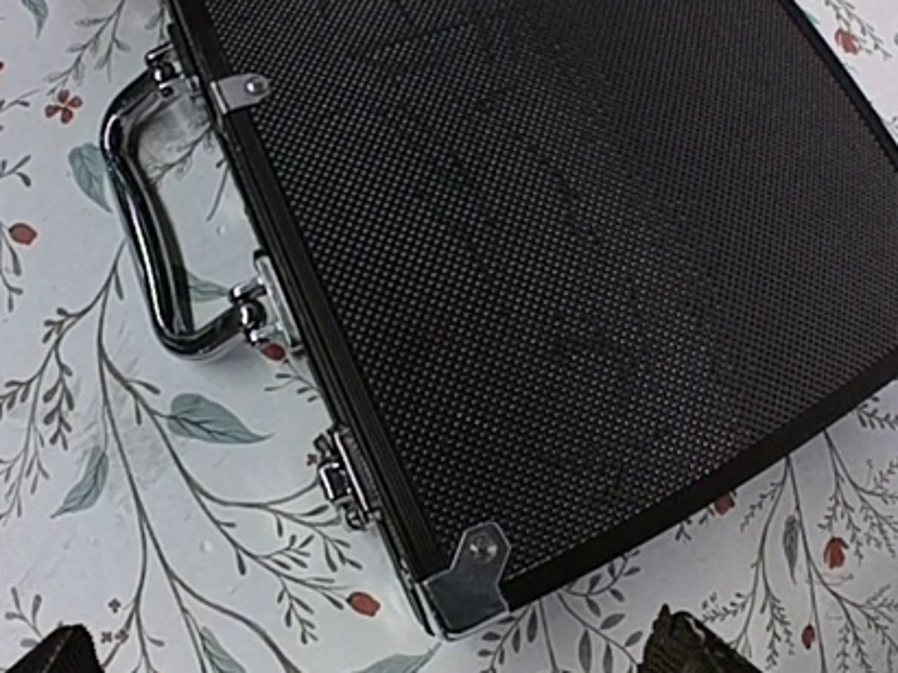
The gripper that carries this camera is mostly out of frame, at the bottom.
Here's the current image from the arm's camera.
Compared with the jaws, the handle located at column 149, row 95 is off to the left.
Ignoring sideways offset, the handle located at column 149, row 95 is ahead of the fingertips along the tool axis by 18.9 centimetres.
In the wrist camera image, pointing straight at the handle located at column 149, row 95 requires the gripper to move up.
